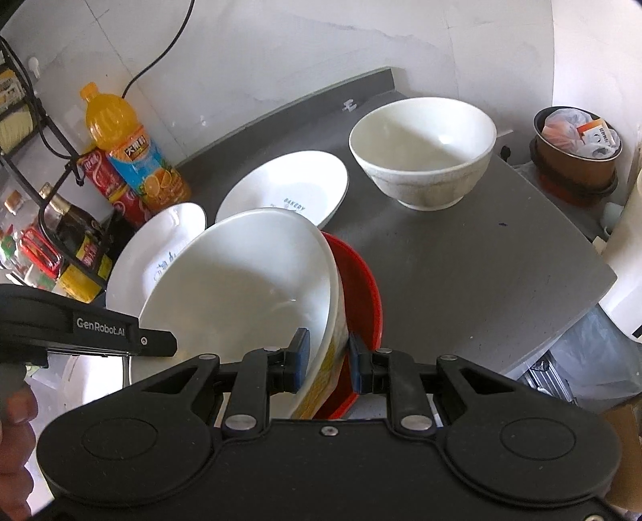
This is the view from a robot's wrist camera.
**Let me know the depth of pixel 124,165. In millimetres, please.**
Approx. 364 mm

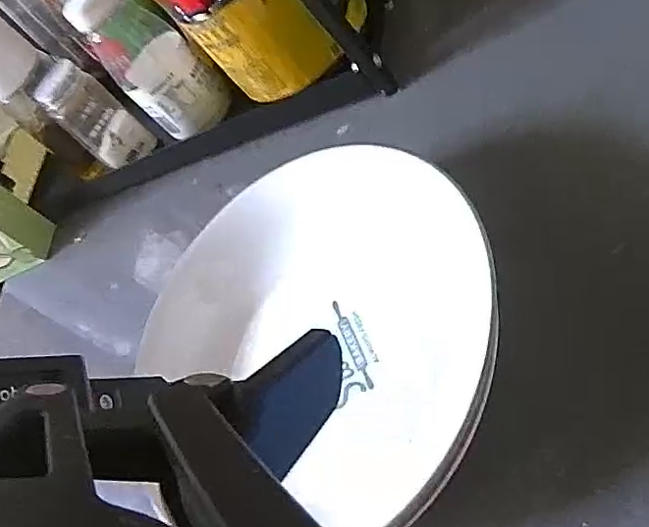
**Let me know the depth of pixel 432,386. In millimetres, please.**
Approx. 301 mm

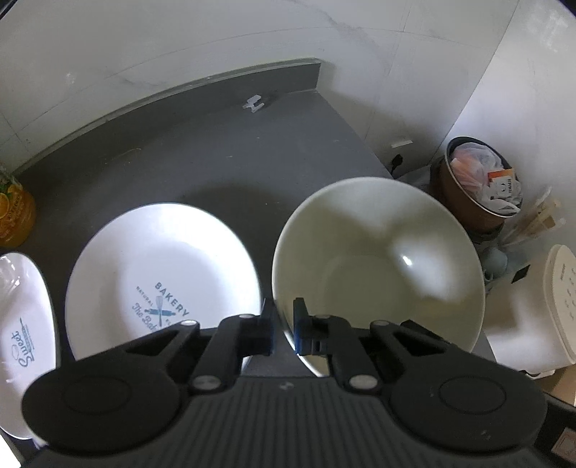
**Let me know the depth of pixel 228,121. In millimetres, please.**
Approx. 308 mm

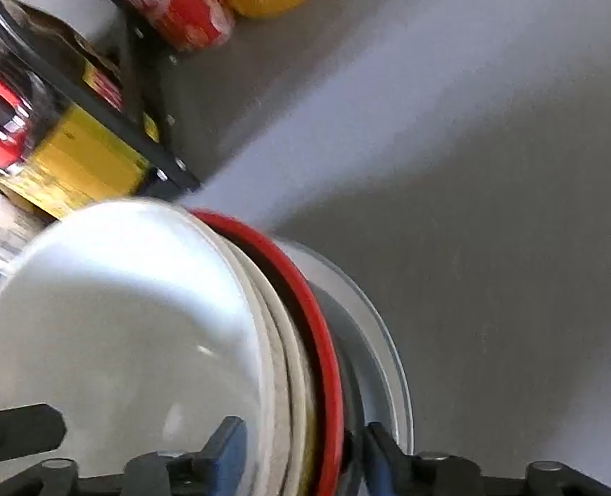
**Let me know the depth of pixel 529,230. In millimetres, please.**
Approx. 242 mm

